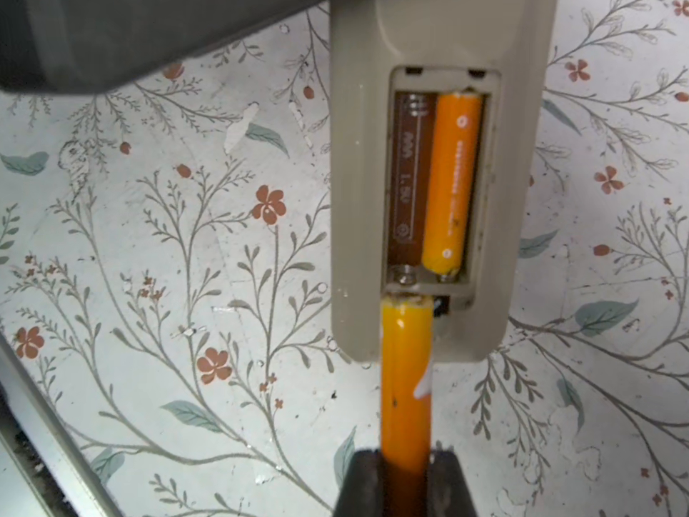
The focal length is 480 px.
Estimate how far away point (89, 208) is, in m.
0.252
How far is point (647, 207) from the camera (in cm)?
24.7
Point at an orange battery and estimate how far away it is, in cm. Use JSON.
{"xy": [456, 106], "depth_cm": 10.3}
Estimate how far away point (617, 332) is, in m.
0.229
